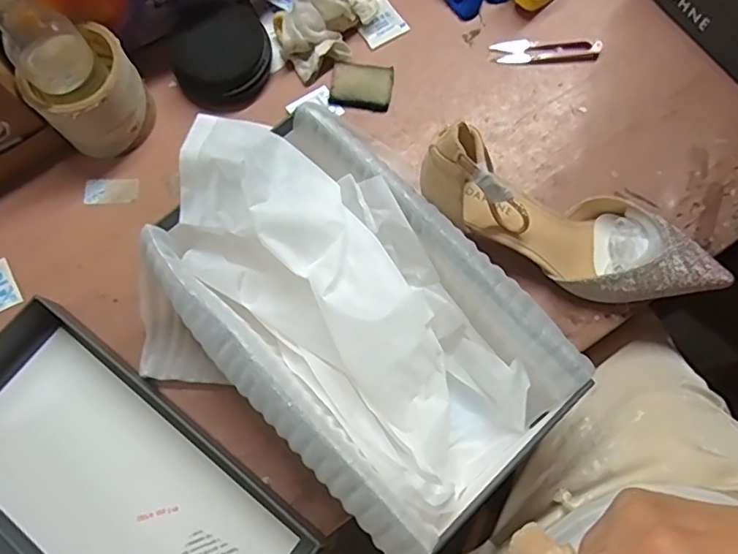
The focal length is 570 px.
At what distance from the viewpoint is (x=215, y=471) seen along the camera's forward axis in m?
0.459

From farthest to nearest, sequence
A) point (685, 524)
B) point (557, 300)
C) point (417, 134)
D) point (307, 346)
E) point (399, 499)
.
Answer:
point (417, 134) → point (557, 300) → point (307, 346) → point (399, 499) → point (685, 524)

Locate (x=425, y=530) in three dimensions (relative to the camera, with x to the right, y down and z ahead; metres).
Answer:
(0.036, 0.162, 0.366)

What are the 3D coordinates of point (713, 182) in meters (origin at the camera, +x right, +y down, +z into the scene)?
(0.308, -0.085, 0.511)

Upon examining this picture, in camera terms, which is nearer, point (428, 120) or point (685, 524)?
point (685, 524)

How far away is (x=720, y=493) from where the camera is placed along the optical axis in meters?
0.405

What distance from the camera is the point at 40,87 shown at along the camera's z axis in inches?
18.85

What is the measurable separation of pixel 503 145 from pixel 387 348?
0.253m

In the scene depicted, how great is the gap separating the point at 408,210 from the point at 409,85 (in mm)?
191

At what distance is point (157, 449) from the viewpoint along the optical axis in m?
0.463

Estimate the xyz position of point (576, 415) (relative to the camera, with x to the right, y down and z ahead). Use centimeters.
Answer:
(18.2, 12.1, 50.1)

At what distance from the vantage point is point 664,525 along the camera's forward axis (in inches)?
8.81

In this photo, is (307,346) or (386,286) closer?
(386,286)

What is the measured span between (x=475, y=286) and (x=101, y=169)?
1.198 ft

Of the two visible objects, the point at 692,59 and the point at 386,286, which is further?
the point at 692,59

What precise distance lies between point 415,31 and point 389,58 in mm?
42

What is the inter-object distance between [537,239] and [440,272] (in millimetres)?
90

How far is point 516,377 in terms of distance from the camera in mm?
410

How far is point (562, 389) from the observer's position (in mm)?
397

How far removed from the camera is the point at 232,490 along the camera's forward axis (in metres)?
0.454

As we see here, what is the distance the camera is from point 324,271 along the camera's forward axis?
15.60 inches

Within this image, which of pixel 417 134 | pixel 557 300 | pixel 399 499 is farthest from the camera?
pixel 417 134

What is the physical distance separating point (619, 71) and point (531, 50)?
8.7 centimetres
